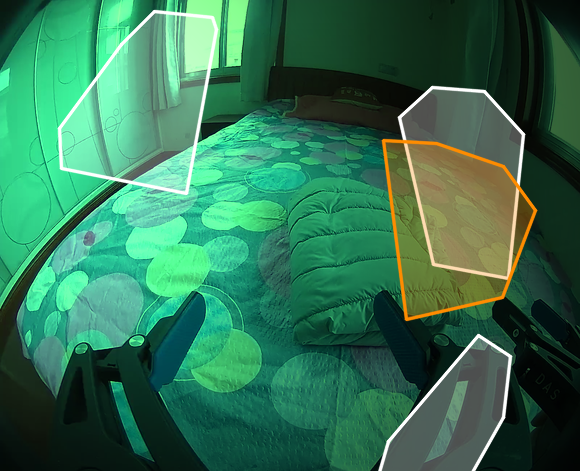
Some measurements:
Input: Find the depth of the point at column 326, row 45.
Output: approx. 135.8 cm
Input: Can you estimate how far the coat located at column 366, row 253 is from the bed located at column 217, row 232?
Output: approx. 24.8 cm
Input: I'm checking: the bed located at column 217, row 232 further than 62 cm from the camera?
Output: no
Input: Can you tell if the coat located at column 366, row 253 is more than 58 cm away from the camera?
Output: no
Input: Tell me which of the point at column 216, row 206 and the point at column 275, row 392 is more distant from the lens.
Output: the point at column 216, row 206
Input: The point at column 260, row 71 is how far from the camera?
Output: approx. 141.4 cm
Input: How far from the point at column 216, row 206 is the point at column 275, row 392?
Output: approx. 35.4 cm
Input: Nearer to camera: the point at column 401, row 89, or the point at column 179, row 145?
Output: the point at column 401, row 89
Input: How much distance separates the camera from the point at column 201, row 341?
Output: approx. 22.3 cm
